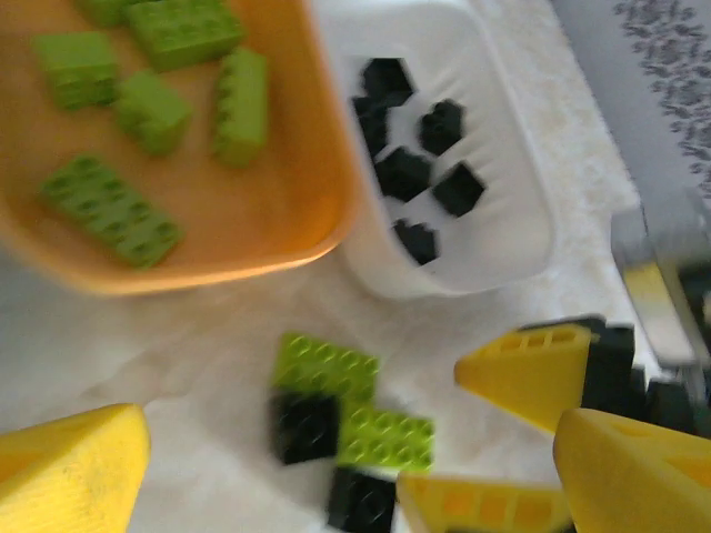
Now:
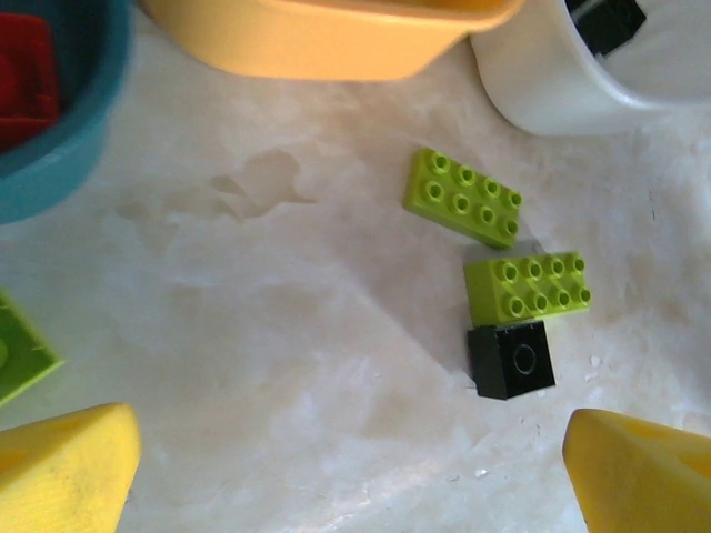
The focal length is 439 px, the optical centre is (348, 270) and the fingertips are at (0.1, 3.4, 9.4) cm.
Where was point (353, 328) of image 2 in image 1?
[222, 509]
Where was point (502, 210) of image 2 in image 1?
[359, 377]
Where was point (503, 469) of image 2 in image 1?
out of view
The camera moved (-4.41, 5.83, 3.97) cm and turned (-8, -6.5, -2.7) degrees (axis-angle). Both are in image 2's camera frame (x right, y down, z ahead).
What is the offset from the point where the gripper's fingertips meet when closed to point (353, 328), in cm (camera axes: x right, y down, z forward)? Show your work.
Same point in image 1: (222, 509)
Lens distortion: small
Corrected for the turn = (222, 509) rotated by (8, 6.5, 2.7) degrees = (272, 425)
Parallax in y = 425 - 328 = 97 px
Pixels from centre = 425 - 270 = 155 px
Depth = (focal length * move down - pixels from centre * move ahead) / parallax = (439 * 5.83 - 155 * 3.97) / 97 = (2559.37 - 615.35) / 97 = 1944.02 / 97 = 20.0 cm
Right of the camera = (x - centre x) * depth / focal length = (353 - 348) * 20.0 / 439 = 0.2 cm
Down from the camera = (y - centre y) * depth / focal length = (328 - 270) * 20.0 / 439 = 2.6 cm
From the fingertips = (right, down, depth) - fingertips = (0.2, 2.6, 20.0) - (0.1, 3.4, 9.4) = (0.1, -0.8, 10.6) cm
Between the fingers? no
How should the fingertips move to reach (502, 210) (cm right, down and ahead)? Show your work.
Same point in image 1: (359, 377)
Lens distortion: small
Corrected for the turn = (359, 377) rotated by (8, 6.5, 2.7) degrees = (405, 316)
Parallax in y = 316 - 210 = 106 px
Pixels from centre = 316 - 270 = 46 px
Depth = (focal length * move down - pixels from centre * move ahead) / parallax = (439 * 5.83 - 46 * 3.97) / 106 = (2559.37 - 182.62) / 106 = 2376.75 / 106 = 22.4 cm
Right of the camera = (x - centre x) * depth / focal length = (502 - 348) * 22.4 / 439 = 7.9 cm
Down from the camera = (y - centre y) * depth / focal length = (210 - 270) * 22.4 / 439 = -3.1 cm
From the fingertips = (right, down, depth) - fingertips = (7.9, -3.1, 22.4) - (0.1, 3.4, 9.4) = (7.8, -6.5, 13.0) cm
Between the fingers? no
